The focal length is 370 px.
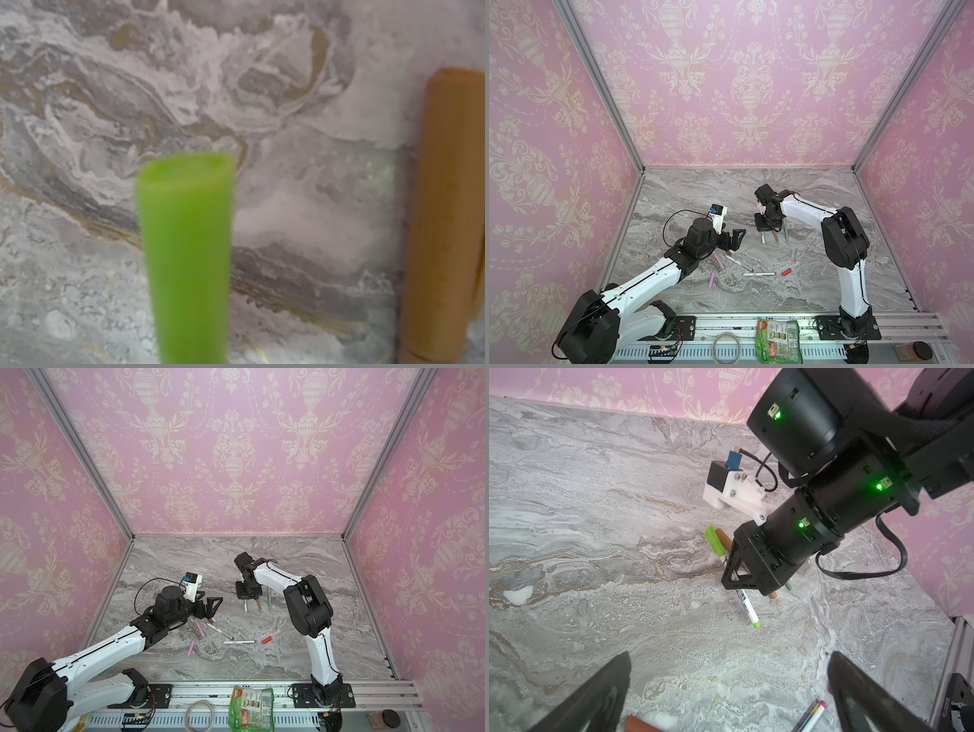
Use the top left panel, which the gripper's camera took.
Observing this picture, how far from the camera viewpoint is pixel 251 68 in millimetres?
87

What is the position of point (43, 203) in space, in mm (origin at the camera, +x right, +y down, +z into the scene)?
(-58, 6, 100)

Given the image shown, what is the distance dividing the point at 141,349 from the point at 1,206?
5.9 cm

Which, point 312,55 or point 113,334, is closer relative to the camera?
point 312,55

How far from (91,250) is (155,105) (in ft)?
0.145

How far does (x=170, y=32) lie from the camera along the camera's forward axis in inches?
3.38

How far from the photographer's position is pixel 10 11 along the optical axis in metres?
0.087

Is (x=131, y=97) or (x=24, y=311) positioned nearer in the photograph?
(x=131, y=97)

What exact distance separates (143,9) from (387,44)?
54mm

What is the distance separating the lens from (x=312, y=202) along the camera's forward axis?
0.094m

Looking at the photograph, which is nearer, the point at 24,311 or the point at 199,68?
the point at 199,68

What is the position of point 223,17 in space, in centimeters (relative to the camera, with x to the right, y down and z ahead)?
(-0.5, -3.4, 8.4)

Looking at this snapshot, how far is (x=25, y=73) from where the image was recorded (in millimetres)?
91

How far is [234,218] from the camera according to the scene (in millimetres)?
96

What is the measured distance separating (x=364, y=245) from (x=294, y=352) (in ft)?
0.114

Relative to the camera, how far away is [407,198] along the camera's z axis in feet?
0.301

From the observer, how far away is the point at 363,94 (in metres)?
0.087

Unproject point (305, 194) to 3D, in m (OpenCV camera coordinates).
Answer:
(0.015, 0.003, 0.093)

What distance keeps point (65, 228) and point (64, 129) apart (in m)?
0.027

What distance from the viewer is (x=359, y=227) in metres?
0.094
